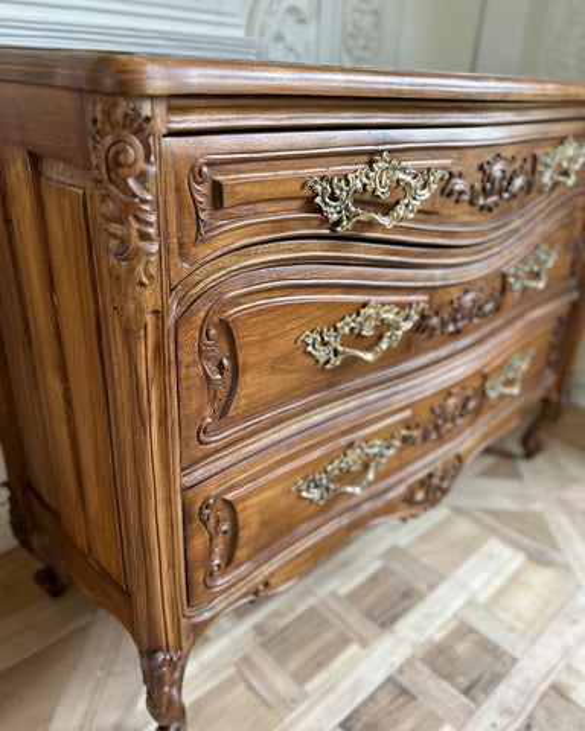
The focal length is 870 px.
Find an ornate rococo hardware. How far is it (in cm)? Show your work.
Location: (377, 186)
Edges: (316, 201), (445, 178)
Apparent size = √((445 − 316)² + (201 − 178)²) = 131 px
Actual size ≈ 17.5 cm
Depth = focal length × actual size ÷ apparent size = 870 × 17.5 ÷ 131 = 116.2 cm
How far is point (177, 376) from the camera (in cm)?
109.1
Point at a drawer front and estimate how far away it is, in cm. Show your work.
Location: (363, 457)
Edges: (189, 558), (561, 332)
Apparent size = √((561 − 189)² + (558 − 332)²) = 435 px
Actual size ≈ 71.0 cm
Depth = focal length × actual size ÷ apparent size = 870 × 71.0 ÷ 435 = 142.0 cm
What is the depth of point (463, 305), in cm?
150.0
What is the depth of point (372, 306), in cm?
129.0
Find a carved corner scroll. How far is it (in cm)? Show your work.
Location: (127, 189)
Edges: (118, 98), (137, 299)
Apparent size = √((137 − 118)² + (299 − 98)²) = 202 px
Actual size ≈ 22.2 cm
Depth = focal length × actual size ÷ apparent size = 870 × 22.2 ÷ 202 = 95.6 cm
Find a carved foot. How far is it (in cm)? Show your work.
Location: (544, 422)
Edges: (526, 456), (564, 389)
Apparent size = √((564 − 526)² + (456 − 389)²) = 77 px
Actual size ≈ 18.7 cm
Depth = focal length × actual size ÷ apparent size = 870 × 18.7 ÷ 77 = 211.3 cm
